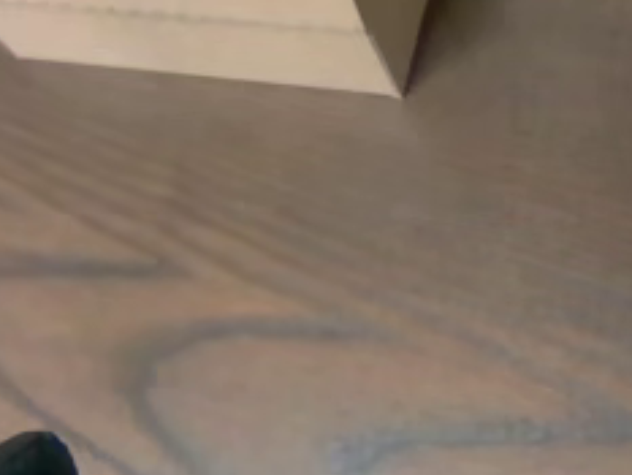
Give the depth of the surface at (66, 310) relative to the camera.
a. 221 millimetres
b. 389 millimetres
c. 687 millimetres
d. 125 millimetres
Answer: b. 389 millimetres
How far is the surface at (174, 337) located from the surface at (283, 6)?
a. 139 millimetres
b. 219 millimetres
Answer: a. 139 millimetres
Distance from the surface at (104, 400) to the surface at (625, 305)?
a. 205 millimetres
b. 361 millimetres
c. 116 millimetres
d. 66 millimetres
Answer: a. 205 millimetres
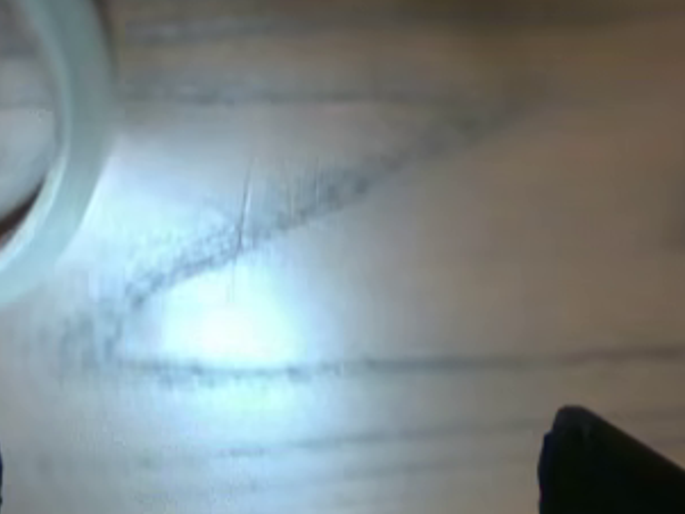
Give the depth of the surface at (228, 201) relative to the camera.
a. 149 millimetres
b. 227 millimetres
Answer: a. 149 millimetres
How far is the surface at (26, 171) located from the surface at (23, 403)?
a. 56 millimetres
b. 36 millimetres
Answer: a. 56 millimetres
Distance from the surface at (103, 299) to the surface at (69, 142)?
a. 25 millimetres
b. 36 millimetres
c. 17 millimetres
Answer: b. 36 millimetres
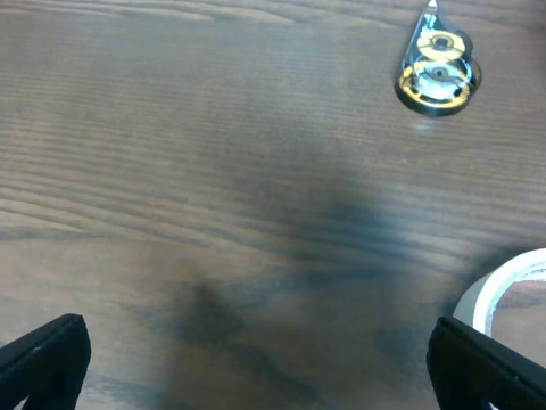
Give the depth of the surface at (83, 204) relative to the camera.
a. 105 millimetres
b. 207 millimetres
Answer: b. 207 millimetres
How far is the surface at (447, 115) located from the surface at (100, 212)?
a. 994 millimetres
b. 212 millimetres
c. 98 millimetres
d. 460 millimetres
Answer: b. 212 millimetres
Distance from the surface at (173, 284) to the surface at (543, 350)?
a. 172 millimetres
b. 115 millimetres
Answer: a. 172 millimetres
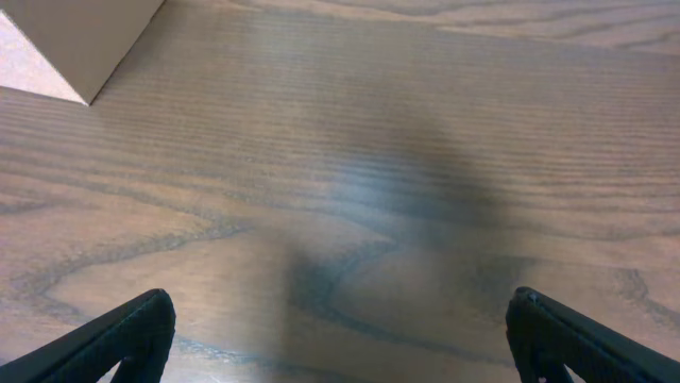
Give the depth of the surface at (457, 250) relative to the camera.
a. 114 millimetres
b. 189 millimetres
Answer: b. 189 millimetres
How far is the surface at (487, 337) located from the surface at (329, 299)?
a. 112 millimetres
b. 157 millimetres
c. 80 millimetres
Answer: c. 80 millimetres
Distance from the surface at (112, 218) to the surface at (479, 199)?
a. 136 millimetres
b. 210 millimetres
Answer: b. 210 millimetres
